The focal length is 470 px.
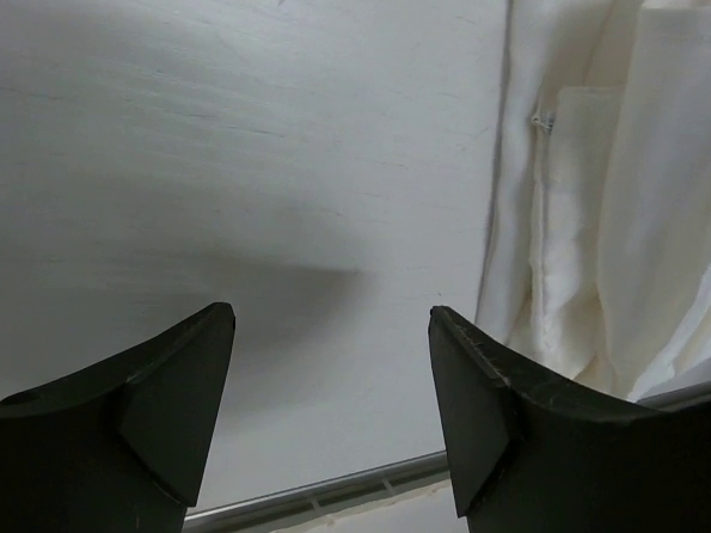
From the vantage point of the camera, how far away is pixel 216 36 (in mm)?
111

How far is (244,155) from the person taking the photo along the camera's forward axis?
0.131 m

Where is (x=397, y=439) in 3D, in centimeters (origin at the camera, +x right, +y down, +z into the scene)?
(2.3, 9.6, 26.2)

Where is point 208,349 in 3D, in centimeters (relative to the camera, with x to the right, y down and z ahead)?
(-3.9, 2.2, 12.5)

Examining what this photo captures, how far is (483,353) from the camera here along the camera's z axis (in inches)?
3.98

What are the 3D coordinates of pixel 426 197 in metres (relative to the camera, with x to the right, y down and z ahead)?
(0.026, -0.025, 0.171)

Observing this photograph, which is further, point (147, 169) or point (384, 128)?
point (384, 128)

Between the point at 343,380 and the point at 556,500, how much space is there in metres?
0.150

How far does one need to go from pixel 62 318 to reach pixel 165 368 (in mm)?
58

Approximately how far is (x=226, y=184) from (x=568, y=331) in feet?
0.548

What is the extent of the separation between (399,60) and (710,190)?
0.327 feet

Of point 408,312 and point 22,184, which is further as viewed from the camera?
point 408,312

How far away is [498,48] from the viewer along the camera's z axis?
0.150 m

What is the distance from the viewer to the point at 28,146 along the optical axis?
4.15 inches

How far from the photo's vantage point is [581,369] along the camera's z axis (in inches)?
9.44

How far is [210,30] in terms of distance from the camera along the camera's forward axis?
4.33 inches

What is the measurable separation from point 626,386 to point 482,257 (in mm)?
86

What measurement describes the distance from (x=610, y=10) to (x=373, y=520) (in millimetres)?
293

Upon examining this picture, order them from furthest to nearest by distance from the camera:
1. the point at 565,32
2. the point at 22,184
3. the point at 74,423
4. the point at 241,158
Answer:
the point at 565,32, the point at 241,158, the point at 22,184, the point at 74,423

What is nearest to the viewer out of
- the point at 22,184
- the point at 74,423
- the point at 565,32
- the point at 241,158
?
the point at 74,423

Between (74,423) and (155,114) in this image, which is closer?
(74,423)

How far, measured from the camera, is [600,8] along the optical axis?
0.160 meters

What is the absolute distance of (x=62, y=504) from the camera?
6.5 cm
